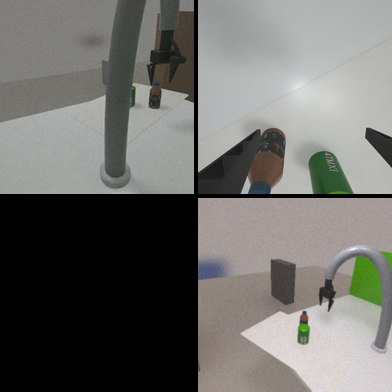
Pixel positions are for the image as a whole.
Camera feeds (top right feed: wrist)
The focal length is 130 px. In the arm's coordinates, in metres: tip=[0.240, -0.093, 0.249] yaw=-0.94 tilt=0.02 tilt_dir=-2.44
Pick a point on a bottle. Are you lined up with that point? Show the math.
Bottle: at (268, 162)
Where the gripper would land: (300, 91)
Gap right in the picture ~ -0.056 m
Gap up in the picture ~ -0.090 m
Picture right, in the arm's axes = (cos(yaw), sin(yaw)) = (cos(-0.94), sin(-0.94)) = (0.590, -0.808)
Picture up, in the arm's axes = (-sin(yaw), cos(yaw)) = (0.808, 0.590)
Move = gap right * picture right + gap up * picture up = -0.056 * (0.590, -0.808) + (-0.090) * (0.808, 0.590) = (-0.106, -0.008) m
Goal = tip + move = (0.240, -0.093) + (-0.106, -0.008) = (0.134, -0.101) m
Distance to move = sqrt((-0.106)**2 + (-0.008)**2) = 0.106 m
Lined up (within 0.02 m)? 0.106 >= 0.02, so no
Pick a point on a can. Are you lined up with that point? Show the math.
Can: at (327, 175)
Where the gripper would land: (300, 91)
Gap right in the picture ~ 0.048 m
Gap up in the picture ~ -0.148 m
Picture right, in the arm's axes = (cos(yaw), sin(yaw)) = (cos(-0.94), sin(-0.94)) = (0.590, -0.808)
Picture up, in the arm's axes = (-sin(yaw), cos(yaw)) = (0.808, 0.590)
Move = gap right * picture right + gap up * picture up = 0.048 * (0.590, -0.808) + (-0.148) * (0.808, 0.590) = (-0.091, -0.126) m
Goal = tip + move = (0.240, -0.093) + (-0.091, -0.126) = (0.149, -0.219) m
Distance to move = sqrt((-0.091)**2 + (-0.126)**2) = 0.155 m
Lined up (within 0.02 m)? 0.155 >= 0.02, so no
